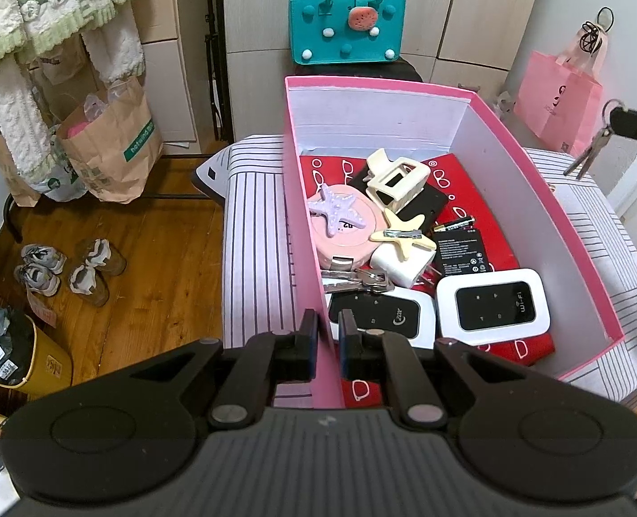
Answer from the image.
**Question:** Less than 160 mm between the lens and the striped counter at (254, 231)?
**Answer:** No.

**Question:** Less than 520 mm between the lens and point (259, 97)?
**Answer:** No.

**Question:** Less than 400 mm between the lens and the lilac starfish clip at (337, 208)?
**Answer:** Yes.

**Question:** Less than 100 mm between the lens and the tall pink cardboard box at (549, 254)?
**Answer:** No.

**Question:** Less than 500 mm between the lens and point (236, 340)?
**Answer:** Yes.

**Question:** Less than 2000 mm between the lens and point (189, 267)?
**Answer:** Yes.

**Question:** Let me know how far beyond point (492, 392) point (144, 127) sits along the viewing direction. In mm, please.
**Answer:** 850

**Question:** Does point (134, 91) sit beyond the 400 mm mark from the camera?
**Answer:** Yes.

